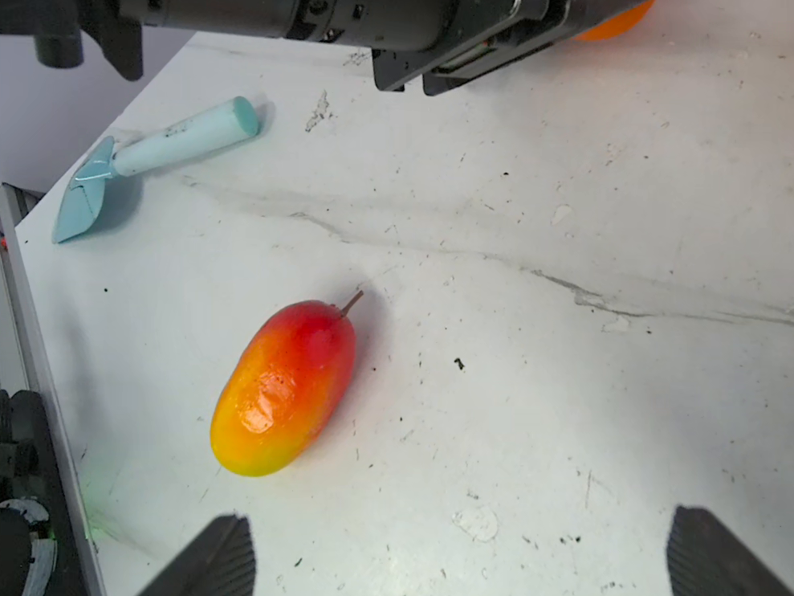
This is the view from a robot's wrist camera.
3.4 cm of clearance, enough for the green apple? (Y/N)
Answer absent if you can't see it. absent
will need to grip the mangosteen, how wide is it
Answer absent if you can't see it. absent
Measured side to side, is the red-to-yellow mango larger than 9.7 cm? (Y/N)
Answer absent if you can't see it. N
